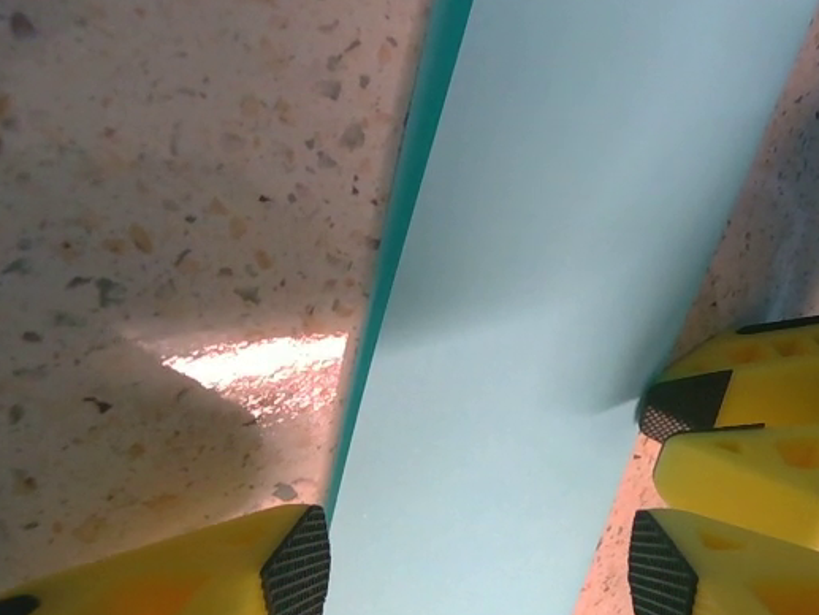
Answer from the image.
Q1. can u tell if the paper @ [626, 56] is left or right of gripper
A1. Right, as far as I can tell.

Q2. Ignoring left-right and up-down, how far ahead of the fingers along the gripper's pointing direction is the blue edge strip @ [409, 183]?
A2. Something like 2.4 centimeters.

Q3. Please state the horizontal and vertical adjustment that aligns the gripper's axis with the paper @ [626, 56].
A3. The gripper should go 2.6 centimeters right and 6.3 centimeters up.

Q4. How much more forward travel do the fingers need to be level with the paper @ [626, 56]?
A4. That'd be 5.3 centimeters.

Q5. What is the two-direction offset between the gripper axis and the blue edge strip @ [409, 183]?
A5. You'd move 1.1 centimeters left and 4.7 centimeters up.

